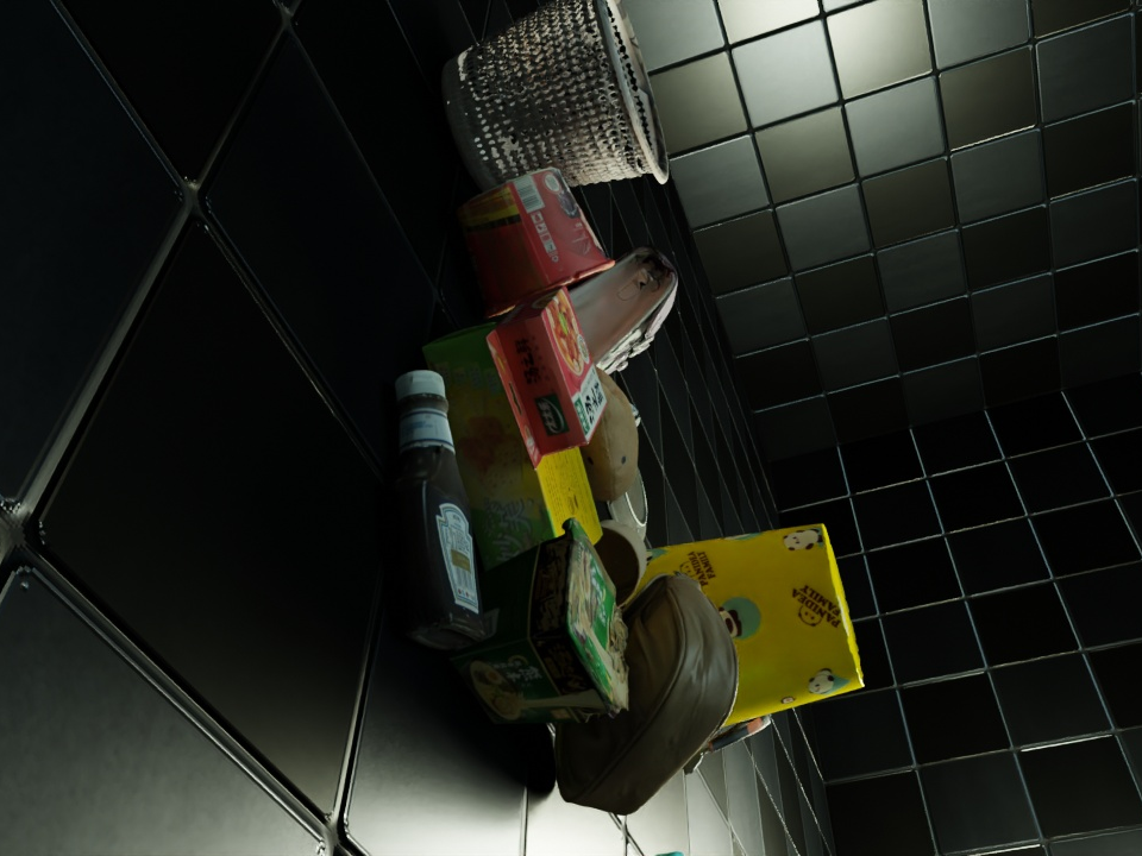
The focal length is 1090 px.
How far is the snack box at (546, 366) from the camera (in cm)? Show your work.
Opposite edges: (523, 303), (578, 448)
Physical size ≈ 12.5 cm
Apparent size = √((578 − 523)² + (448 − 303)²) = 155 px
Depth = focal length × physical size / apparent size = 1090 × 12.5 / 155 = 87.9 cm
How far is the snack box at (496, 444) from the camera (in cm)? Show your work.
Opposite edges: (479, 325), (538, 543)
Physical size ≈ 19.5 cm
Apparent size = √((538 − 479)² + (543 − 325)²) = 226 px
Depth = focal length × physical size / apparent size = 1090 × 19.5 / 226 = 94.0 cm
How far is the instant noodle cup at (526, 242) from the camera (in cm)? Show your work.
Opposite edges: (471, 259), (583, 211)
Physical size ≈ 11.8 cm
Apparent size = √((583 − 471)² + (259 − 211)²) = 122 px
Depth = focal length × physical size / apparent size = 1090 × 11.8 / 122 = 105.4 cm
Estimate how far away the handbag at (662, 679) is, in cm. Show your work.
Opposite edges: (697, 582), (569, 802)
Physical size ≈ 21.0 cm
Apparent size = √((697 − 569)² + (802 − 582)²) = 255 px
Depth = focal length × physical size / apparent size = 1090 × 21.0 / 255 = 89.8 cm
